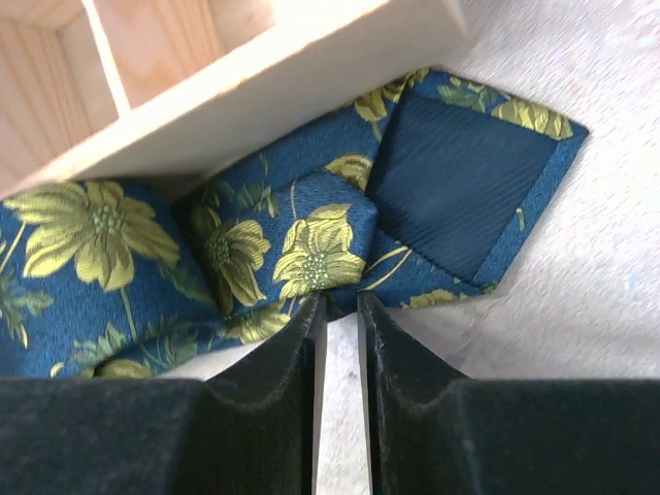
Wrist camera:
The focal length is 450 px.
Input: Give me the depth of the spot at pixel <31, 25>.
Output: 7.1 inches.
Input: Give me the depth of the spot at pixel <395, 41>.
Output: 4.1 inches.
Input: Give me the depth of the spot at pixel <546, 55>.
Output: 4.6 inches.
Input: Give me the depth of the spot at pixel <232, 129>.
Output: 4.9 inches.
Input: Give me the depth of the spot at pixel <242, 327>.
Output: 6.1 inches.
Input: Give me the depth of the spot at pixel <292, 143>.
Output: 5.6 inches.
